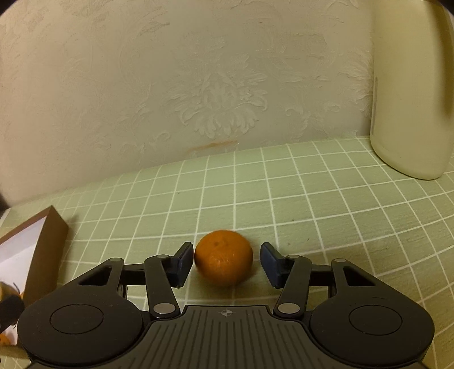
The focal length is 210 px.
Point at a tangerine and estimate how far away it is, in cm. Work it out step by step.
Pixel: (224, 261)
Opposite edges: (194, 258), (253, 258)
Size in the image = 253 − 194 = 59 px
Real size ≈ 4.2 cm
Distance from the camera = focal length × real size / size in the image = 210 × 4.2 / 59 = 14.9 cm
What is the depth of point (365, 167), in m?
0.219
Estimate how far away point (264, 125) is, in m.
0.299
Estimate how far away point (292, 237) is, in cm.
17.6
